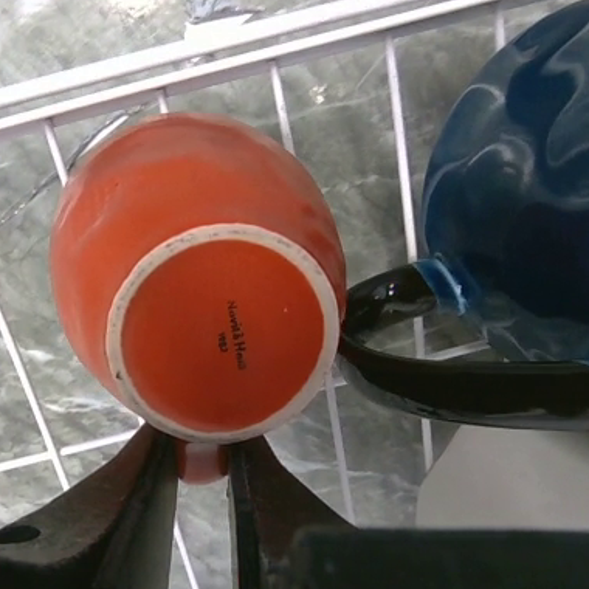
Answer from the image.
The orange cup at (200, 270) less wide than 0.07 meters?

Yes

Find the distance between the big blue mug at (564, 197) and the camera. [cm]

10.3 centimeters

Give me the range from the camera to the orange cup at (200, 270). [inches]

3.6 inches

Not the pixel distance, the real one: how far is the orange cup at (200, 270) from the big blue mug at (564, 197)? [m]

0.064 meters

